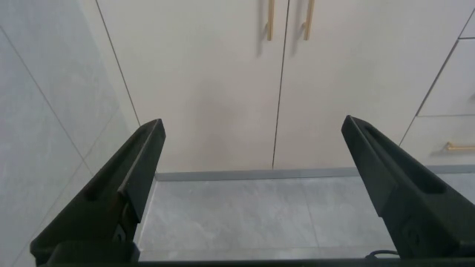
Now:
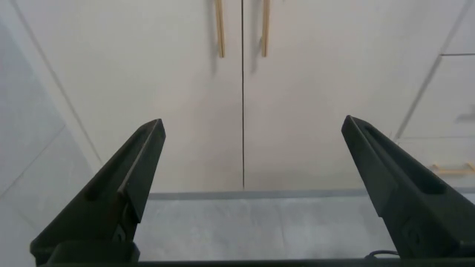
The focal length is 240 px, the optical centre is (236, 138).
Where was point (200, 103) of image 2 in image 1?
[243, 83]
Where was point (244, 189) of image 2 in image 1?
[273, 167]
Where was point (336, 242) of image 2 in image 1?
[358, 216]
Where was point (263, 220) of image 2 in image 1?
[289, 197]
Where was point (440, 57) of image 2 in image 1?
[458, 40]
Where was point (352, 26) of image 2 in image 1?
[383, 12]
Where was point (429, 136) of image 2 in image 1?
[444, 115]
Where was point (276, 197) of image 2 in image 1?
[300, 177]
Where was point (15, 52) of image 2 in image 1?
[88, 36]
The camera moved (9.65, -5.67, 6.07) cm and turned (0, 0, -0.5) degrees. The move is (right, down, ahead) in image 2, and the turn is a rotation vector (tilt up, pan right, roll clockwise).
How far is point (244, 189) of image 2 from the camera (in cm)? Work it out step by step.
Same point in image 1: (273, 167)
Lens distortion: small
Without the rotation = (273, 167) rotated by (0, 0, 0.5) degrees = (273, 167)
Disparity in x = 273 - 244 = 29 px
Pixels from centre = 273 - 236 = 37 px
Depth = (focal length * move right - pixels from centre * move ahead) / disparity = (240 * 9.65 - 37 * 6.07) / 29 = (2316 - 224.59) / 29 = 2091.41 / 29 = 72.1 cm
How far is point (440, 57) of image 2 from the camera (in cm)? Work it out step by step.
Same point in image 1: (458, 40)
Lens distortion: too large to triangulate
Depth by eye ≈ 45.4 cm
